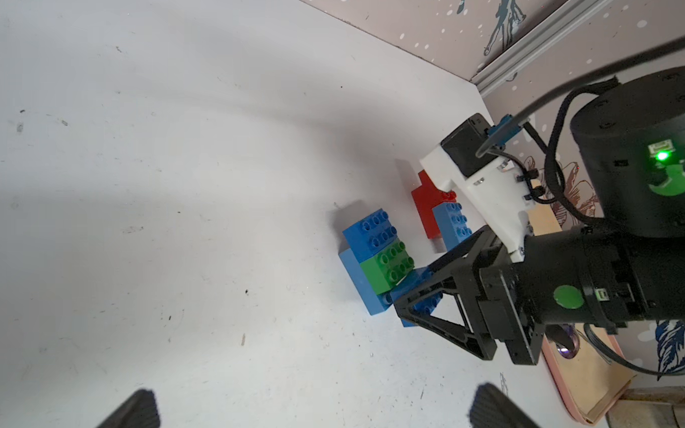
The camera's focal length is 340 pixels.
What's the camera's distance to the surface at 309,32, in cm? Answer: 46.8 cm
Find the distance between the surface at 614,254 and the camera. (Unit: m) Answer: 0.214 m
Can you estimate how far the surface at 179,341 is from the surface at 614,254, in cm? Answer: 27.0 cm
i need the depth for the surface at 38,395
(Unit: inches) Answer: 6.4 in
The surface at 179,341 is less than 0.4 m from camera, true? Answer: yes
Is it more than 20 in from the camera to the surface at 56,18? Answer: no
